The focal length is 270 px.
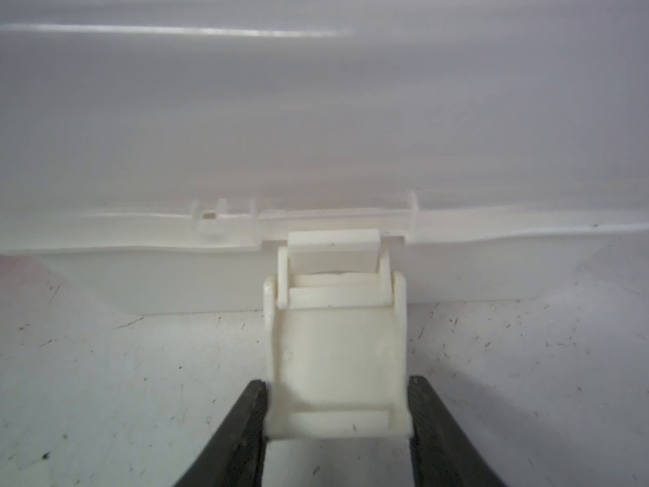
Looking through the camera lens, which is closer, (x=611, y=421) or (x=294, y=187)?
(x=294, y=187)

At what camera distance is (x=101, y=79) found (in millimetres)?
63

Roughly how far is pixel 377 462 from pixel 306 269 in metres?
0.085

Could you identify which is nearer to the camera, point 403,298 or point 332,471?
point 403,298

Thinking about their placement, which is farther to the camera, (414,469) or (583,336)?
(583,336)

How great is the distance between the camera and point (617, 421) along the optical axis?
0.388 feet

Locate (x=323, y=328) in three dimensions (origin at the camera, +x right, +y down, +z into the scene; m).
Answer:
(0.000, 0.027, 0.093)

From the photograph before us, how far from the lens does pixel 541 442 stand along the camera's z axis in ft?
0.376

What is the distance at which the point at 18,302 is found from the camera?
162 millimetres

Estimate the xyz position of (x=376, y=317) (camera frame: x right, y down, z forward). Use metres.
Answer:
(0.018, 0.023, 0.093)

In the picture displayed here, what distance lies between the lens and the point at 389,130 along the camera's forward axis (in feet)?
0.226

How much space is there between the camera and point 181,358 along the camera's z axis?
0.141m

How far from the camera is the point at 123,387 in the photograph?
13.4 cm

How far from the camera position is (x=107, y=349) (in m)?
0.145

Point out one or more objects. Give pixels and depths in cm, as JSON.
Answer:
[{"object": "latch", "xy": [336, 359], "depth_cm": 9.3}]

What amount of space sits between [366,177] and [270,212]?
0.102ft

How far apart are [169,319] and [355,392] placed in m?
0.113

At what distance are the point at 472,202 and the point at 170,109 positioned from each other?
0.084 m
